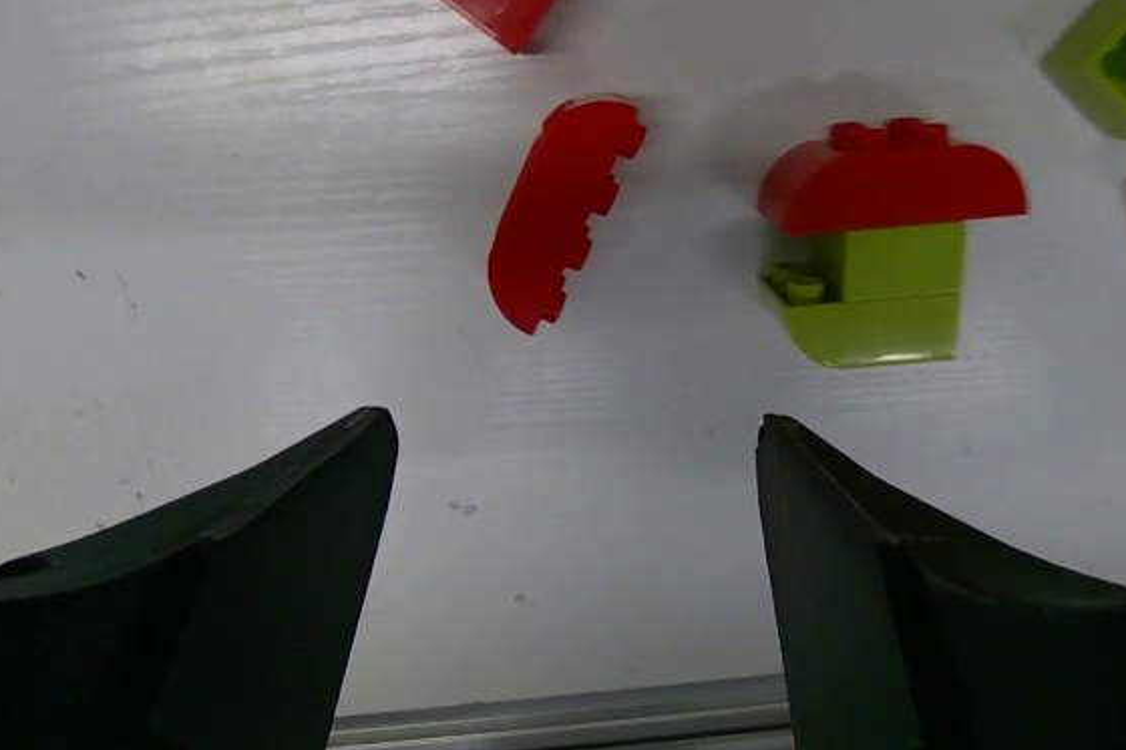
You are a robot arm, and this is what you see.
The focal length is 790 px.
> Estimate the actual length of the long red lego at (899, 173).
Approximately 6.1 cm.
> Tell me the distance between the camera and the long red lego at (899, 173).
19.5 cm or so.
